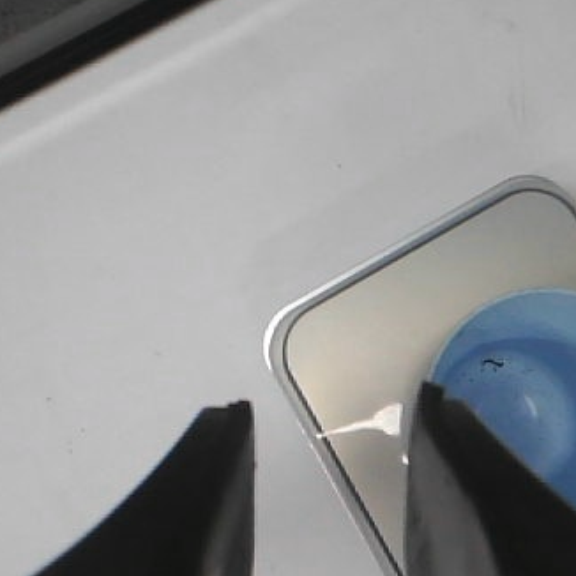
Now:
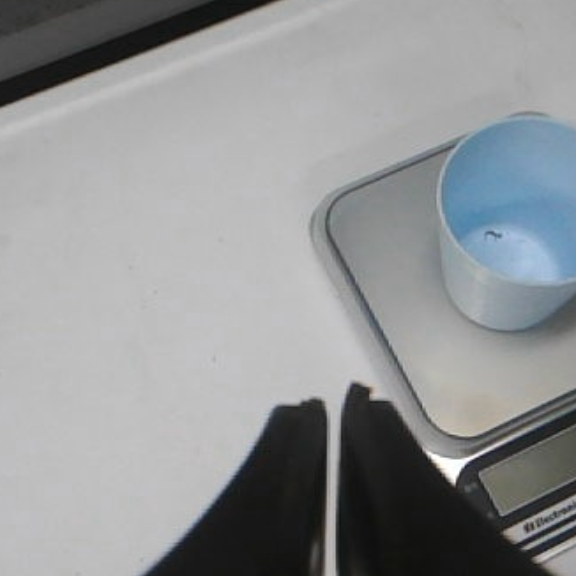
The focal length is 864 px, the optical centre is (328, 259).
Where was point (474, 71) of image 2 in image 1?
[457, 96]
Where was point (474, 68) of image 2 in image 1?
[457, 91]
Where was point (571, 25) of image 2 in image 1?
out of view
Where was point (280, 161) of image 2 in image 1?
[221, 238]
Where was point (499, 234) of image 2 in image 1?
[499, 362]
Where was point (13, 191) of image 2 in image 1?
out of view
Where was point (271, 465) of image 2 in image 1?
on the gripper
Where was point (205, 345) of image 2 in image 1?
hidden
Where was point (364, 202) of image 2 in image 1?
[329, 321]
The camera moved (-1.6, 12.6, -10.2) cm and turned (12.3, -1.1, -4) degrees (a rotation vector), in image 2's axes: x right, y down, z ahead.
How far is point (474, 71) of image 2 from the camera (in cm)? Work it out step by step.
Same point in image 1: (457, 96)
Lens distortion: small
With the camera's turn undone = (457, 96) rotated by (-12.3, 1.1, 4) degrees = (476, 293)
Disparity in y = 293 - 71 = 222 px
Pixels from centre = 293 - 259 = 34 px
Depth = (focal length * move down - pixels from centre * move ahead) / disparity = (864 * 12.6 - 34 * (-10.2)) / 222 = (10886.4 - (-346.8)) / 222 = 11233.2 / 222 = 50.6 cm
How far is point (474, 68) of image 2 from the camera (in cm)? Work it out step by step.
Same point in image 1: (457, 91)
Lens distortion: small
With the camera's turn undone = (457, 91) rotated by (-12.3, 1.1, 4) degrees = (477, 288)
Disparity in y = 288 - 68 = 220 px
Pixels from centre = 288 - 259 = 29 px
Depth = (focal length * move down - pixels from centre * move ahead) / disparity = (864 * 12.6 - 29 * (-10.2)) / 220 = (10886.4 - (-295.8)) / 220 = 11182.2 / 220 = 50.8 cm
